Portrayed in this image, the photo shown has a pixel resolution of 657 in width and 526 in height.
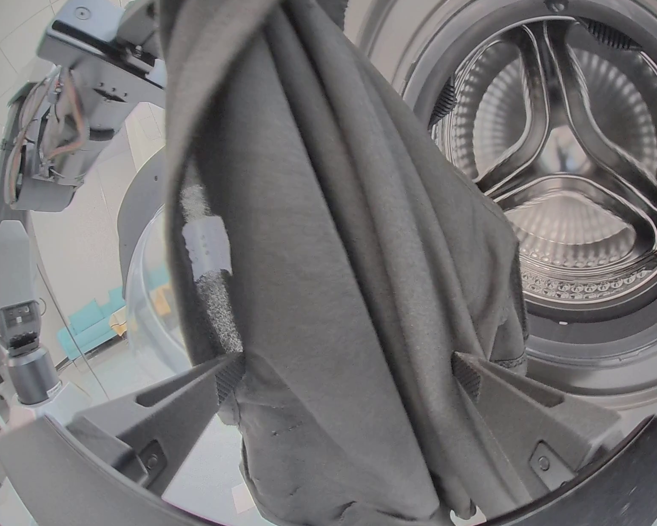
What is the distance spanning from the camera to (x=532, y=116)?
9.30 inches

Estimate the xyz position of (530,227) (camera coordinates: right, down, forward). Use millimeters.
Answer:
(416, -65, 344)

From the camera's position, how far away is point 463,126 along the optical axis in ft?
1.162

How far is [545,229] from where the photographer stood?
1.042 feet

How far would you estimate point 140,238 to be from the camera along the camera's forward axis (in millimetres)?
272

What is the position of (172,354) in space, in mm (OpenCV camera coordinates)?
(-264, 158, 320)

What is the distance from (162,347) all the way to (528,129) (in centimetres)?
73.2

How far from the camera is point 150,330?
0.984 ft

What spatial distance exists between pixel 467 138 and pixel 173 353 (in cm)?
69.3

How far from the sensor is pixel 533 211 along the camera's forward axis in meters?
0.326

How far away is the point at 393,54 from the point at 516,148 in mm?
318

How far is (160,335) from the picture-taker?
0.313 meters

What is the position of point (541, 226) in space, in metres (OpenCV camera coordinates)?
(0.425, -0.065, 0.323)

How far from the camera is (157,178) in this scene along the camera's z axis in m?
0.256

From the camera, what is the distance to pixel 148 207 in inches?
10.38
